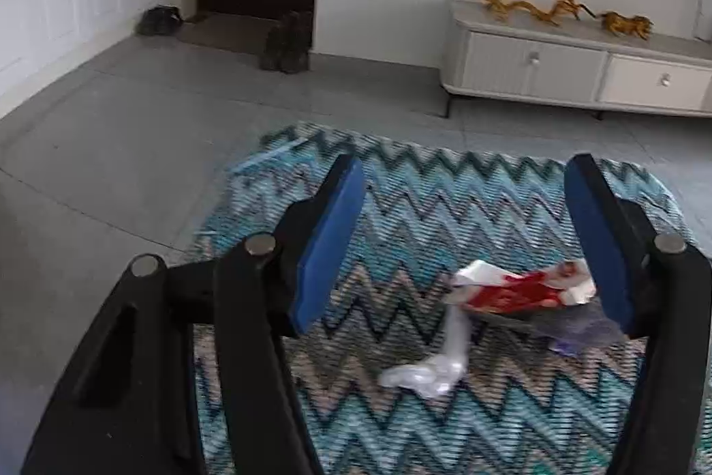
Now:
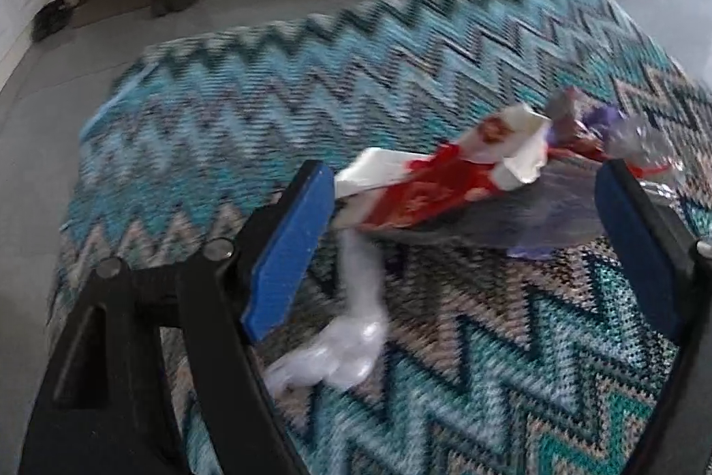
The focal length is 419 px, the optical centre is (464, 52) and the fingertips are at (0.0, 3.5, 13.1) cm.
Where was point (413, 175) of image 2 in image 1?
[506, 284]
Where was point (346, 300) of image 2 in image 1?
[441, 347]
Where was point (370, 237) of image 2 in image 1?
[467, 314]
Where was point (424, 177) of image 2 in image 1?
[511, 287]
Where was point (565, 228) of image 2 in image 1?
[593, 337]
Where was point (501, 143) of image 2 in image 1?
[569, 278]
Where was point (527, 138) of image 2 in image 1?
[586, 279]
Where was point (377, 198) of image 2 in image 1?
[477, 291]
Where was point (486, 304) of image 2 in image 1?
[527, 373]
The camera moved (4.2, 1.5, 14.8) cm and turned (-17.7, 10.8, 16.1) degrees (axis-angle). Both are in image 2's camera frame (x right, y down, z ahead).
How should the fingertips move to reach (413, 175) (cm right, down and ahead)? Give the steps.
Same point in image 1: (506, 284)
Lens distortion: too large to triangulate
Depth ≈ 23.5 cm
Right of the camera ≈ -3.0 cm
Down from the camera ≈ 7.1 cm
From the fingertips = (right, down, depth) − fingertips = (-3.0, 7.1, 23.5) − (0.0, 3.5, 13.1) = (-3.0, 3.6, 10.4) cm
If I closed now, would that point be between the fingertips? no
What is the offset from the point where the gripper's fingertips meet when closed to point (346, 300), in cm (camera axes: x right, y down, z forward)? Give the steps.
Same point in image 1: (441, 347)
Lens distortion: too large to triangulate
Depth ≈ 18.7 cm
Right of the camera ≈ -6.2 cm
Down from the camera ≈ 13.1 cm
From the fingertips = (right, down, depth) − fingertips = (-6.2, 13.1, 18.7) − (0.0, 3.5, 13.1) = (-6.2, 9.6, 5.6) cm
If I closed now, would that point be between the fingertips? no
